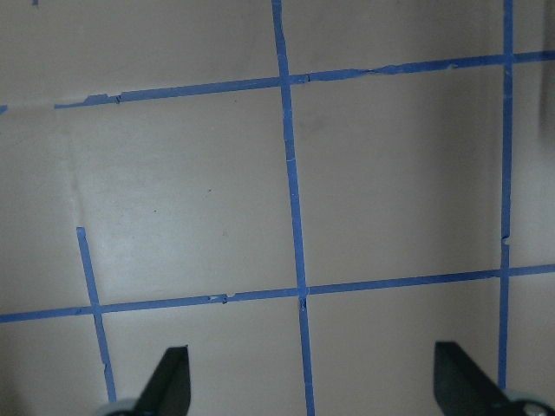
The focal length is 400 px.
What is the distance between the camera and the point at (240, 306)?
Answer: 48.0cm
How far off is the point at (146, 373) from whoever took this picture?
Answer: 49.8cm
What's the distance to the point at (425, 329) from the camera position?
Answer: 48.7cm
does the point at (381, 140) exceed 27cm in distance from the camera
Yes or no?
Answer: Yes
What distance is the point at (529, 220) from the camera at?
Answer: 45.9cm
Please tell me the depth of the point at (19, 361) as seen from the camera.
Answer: 49.3cm
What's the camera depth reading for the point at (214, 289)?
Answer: 47.5cm
